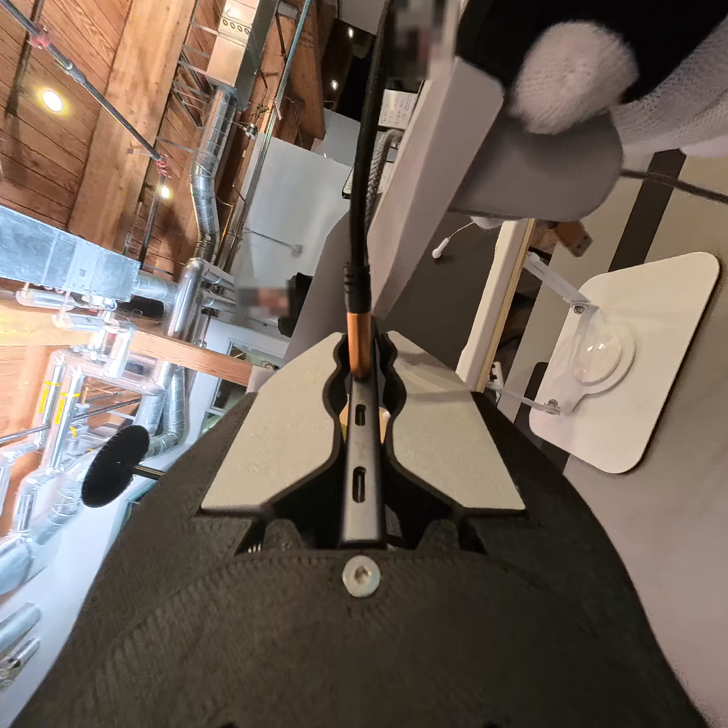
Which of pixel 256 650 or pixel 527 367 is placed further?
pixel 527 367

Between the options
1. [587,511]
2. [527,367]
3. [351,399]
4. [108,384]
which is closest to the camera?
[587,511]

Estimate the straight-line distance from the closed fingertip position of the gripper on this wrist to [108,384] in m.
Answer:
3.68

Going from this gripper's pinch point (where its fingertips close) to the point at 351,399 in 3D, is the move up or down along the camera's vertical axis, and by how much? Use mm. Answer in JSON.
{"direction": "down", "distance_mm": 21}

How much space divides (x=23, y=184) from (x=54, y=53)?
104.5 cm

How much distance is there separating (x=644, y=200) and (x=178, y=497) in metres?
0.54

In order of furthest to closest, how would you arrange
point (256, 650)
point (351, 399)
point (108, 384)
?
point (108, 384), point (351, 399), point (256, 650)

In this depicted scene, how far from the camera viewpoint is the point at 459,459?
0.238 ft

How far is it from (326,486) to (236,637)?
0.03 metres

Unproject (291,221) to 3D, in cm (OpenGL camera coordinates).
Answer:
(-104.5, 206.5, -441.9)

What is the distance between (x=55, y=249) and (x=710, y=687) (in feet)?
8.07

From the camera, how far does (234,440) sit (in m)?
0.08

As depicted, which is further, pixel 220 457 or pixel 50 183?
pixel 50 183

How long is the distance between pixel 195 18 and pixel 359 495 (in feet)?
16.03

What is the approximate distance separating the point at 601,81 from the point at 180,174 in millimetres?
4742

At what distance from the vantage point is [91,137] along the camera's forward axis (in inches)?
96.96

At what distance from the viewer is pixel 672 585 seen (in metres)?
0.23

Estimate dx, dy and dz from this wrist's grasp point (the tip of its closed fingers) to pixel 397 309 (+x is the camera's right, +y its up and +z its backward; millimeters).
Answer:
(41, 55, -230)

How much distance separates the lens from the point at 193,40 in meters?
2.92

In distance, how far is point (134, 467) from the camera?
61.07 inches

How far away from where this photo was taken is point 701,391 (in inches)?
9.98

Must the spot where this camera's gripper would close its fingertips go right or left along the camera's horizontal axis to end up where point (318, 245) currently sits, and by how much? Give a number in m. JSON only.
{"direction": "left", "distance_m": 0.666}

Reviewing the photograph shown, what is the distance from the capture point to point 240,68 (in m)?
2.70

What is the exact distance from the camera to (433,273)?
35.3 centimetres

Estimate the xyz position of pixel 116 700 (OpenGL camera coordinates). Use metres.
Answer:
(-0.031, -0.042, -0.038)

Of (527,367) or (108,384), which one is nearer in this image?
(527,367)

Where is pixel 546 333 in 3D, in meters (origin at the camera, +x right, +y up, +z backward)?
(0.283, 0.048, -0.474)
